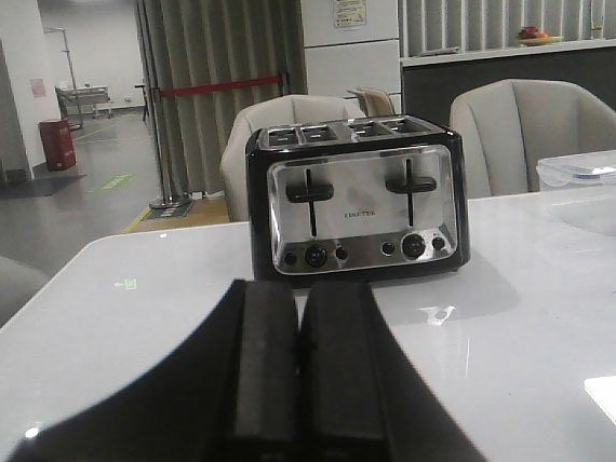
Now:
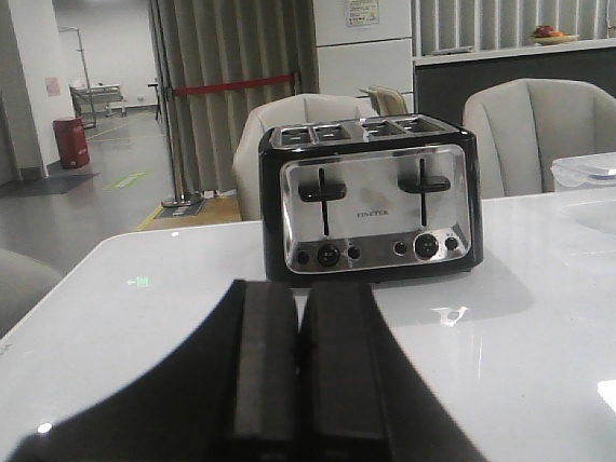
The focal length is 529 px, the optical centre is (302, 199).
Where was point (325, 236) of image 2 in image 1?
[313, 237]
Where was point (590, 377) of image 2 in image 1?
[577, 374]
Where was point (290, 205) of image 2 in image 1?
[277, 206]
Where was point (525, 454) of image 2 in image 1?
[512, 452]
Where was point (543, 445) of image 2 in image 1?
[529, 442]
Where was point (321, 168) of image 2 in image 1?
[308, 169]
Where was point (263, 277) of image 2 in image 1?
[253, 278]
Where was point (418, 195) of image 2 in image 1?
[405, 196]
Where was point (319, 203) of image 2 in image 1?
[306, 204]
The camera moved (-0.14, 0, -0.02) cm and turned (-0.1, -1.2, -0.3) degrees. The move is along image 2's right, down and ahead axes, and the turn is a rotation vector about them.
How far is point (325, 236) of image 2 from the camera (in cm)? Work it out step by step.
Match in image 1: (313, 237)
Lens distortion: small
Corrected for the turn = (313, 237) rotated by (0.1, 1.2, 0.3) degrees = (324, 236)
Shift in x = 324 - 325 = -1 px, too small to triangulate
Depth by eye ≈ 60.2 cm
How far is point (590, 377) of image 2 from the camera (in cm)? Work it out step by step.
Match in image 1: (577, 374)
Lens distortion: small
Corrected for the turn = (577, 374) rotated by (0.1, 1.2, 0.3) degrees = (590, 376)
Shift in y = 376 - 377 = -1 px, too small to triangulate
Depth by eye ≈ 42.3 cm
